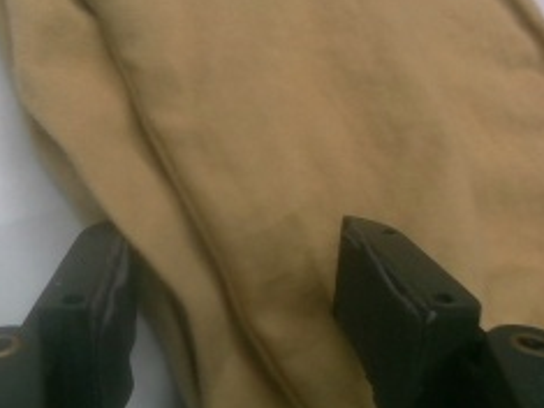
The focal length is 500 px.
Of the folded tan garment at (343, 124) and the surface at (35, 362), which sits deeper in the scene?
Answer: The folded tan garment at (343, 124)
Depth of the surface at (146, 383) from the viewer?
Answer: Approx. 9.5 cm
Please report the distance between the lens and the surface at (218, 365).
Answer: Approx. 8.5 cm
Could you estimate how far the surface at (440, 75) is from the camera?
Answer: Approx. 15.7 cm
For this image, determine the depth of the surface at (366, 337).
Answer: Approx. 8.5 cm
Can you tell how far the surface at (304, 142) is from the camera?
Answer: Approx. 10.5 cm
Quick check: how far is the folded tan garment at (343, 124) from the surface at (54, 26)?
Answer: Approx. 6.3 cm
